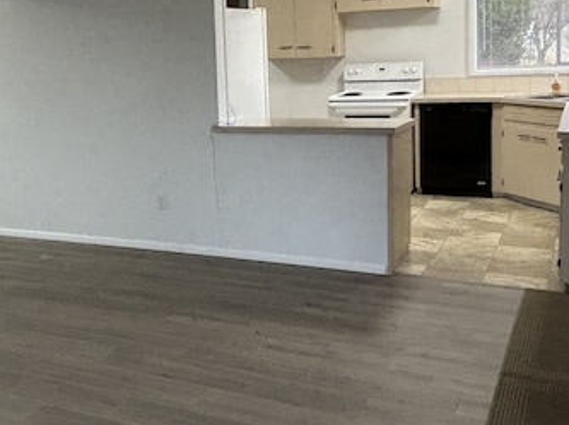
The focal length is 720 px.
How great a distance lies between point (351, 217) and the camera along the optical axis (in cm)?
449

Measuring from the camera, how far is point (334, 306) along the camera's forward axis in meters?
3.95

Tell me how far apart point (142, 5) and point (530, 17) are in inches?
146

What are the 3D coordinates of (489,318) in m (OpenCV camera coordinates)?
(0.98, 0.50, 3.77)

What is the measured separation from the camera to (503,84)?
22.1ft

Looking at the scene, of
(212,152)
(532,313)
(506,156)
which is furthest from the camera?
(506,156)

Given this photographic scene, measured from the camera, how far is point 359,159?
4406mm

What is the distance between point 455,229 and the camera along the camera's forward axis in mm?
5471

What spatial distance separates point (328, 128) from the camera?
4427 mm

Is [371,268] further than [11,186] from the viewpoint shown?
No

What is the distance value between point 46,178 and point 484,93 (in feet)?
13.0

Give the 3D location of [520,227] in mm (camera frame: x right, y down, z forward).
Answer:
(1670, 93, 5503)

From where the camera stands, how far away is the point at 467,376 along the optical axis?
3.15 metres

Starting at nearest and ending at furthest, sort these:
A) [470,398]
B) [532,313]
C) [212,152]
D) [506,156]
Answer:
1. [470,398]
2. [532,313]
3. [212,152]
4. [506,156]

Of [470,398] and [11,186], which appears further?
[11,186]

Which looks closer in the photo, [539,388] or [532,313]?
[539,388]

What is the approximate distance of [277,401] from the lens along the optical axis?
9.58ft

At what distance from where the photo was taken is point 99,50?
488 centimetres

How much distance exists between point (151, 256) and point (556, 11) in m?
4.23

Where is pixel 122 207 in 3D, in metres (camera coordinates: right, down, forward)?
(-1.16, -0.03, 5.09)

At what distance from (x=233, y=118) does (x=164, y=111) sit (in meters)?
0.48

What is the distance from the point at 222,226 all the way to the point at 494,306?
1.77 metres

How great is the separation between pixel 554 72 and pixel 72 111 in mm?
4198
